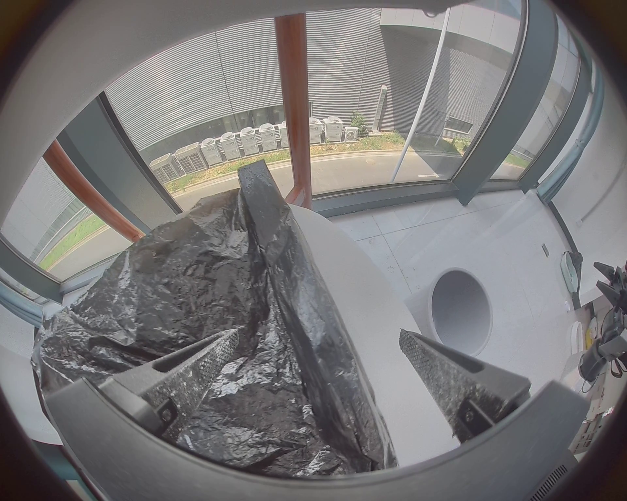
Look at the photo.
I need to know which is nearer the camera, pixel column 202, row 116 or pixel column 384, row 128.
pixel column 202, row 116
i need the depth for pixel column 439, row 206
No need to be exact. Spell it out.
seventy-six centimetres
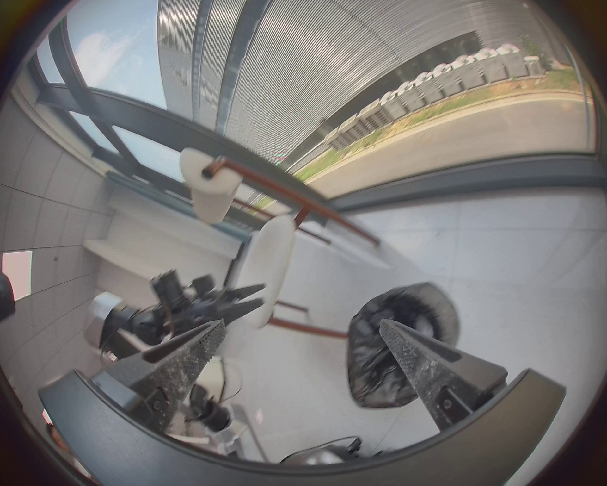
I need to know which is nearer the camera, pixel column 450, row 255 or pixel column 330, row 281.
pixel column 450, row 255
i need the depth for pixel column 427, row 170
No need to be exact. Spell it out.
fifty-two centimetres
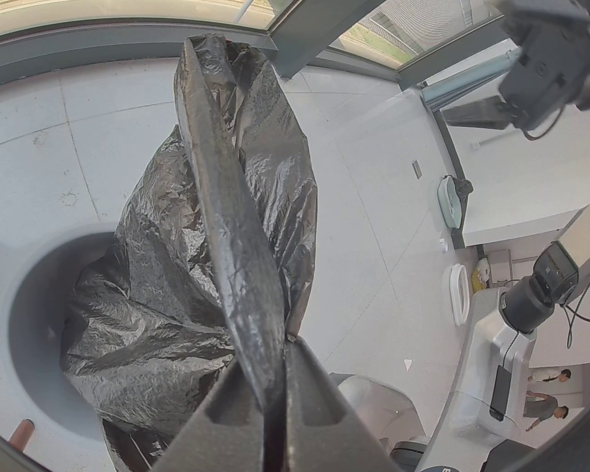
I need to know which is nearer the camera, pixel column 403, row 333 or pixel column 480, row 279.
pixel column 403, row 333
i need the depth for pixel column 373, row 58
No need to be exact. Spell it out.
one hundred twenty-two centimetres
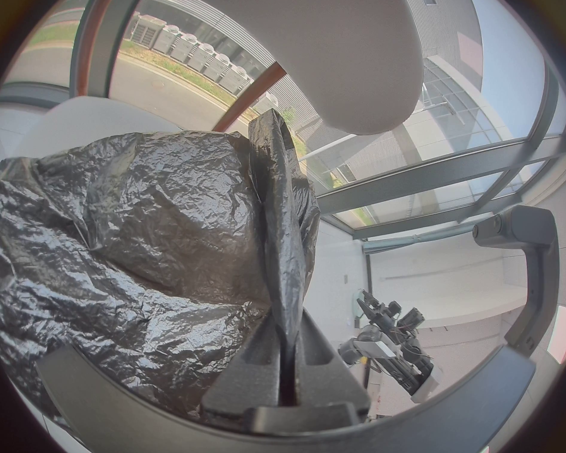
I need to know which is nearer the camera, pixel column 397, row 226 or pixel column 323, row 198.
pixel column 323, row 198
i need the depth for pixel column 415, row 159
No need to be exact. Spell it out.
sixty-one centimetres
